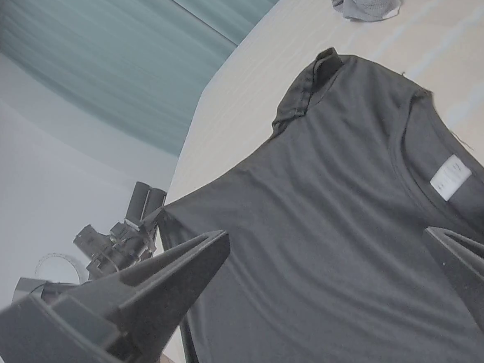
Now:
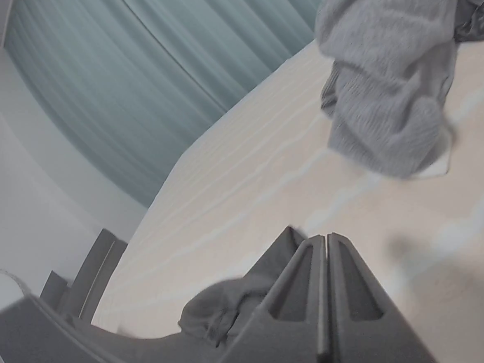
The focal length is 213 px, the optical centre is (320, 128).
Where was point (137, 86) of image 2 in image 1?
[149, 41]
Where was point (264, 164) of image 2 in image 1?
[301, 47]
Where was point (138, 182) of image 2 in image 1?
[162, 132]
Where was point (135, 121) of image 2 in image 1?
[152, 74]
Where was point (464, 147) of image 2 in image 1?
[405, 4]
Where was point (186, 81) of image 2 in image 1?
[195, 27]
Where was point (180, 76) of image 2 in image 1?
[189, 23]
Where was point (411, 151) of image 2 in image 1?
[379, 4]
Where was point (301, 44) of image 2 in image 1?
out of view
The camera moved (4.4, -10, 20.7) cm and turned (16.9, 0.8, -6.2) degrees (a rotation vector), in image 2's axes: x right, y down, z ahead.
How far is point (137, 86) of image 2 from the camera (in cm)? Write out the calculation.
Match in image 1: (149, 41)
Lens distortion: too large to triangulate
Depth ≈ 124.4 cm
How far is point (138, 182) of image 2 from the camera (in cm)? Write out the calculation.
Match in image 1: (162, 132)
Lens distortion: too large to triangulate
Depth ≈ 168.9 cm
